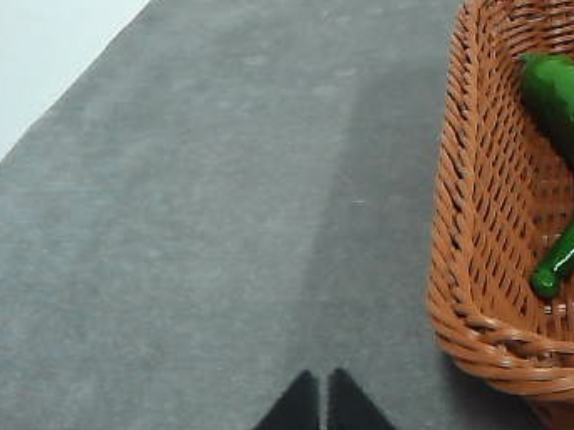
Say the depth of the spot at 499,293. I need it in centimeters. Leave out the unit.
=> 24.9
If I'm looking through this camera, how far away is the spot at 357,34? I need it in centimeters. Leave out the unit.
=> 56.4
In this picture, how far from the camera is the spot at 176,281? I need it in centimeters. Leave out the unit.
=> 34.6
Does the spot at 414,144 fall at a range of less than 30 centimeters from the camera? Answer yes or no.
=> no
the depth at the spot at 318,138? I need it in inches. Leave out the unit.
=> 17.2
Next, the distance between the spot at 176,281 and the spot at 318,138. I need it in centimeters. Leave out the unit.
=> 13.6
